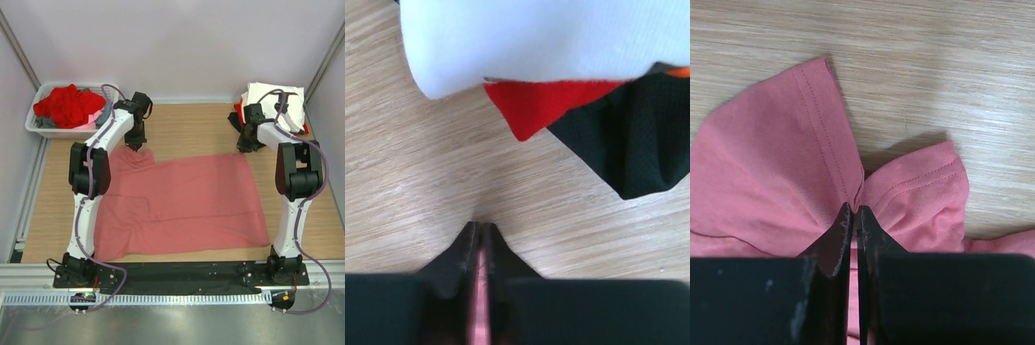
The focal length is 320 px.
(1) Looking at the image, how far left or right of the fingertips is the white tee at x=566, y=38? (Unit: centimeters)
Solution: 1.8 centimetres right
(2) Looking at the image, how far left or right of the fingertips is the black tee at x=639, y=135? (Unit: centimeters)
Solution: 5.4 centimetres right
(3) Looking at the image, how far left or right of the fingertips is the red tee at x=550, y=99? (Unit: centimeters)
Solution: 2.1 centimetres right
(4) What's the camera depth reading for the white tee at x=566, y=38? (Unit: centimeters)
Solution: approx. 5.7 centimetres
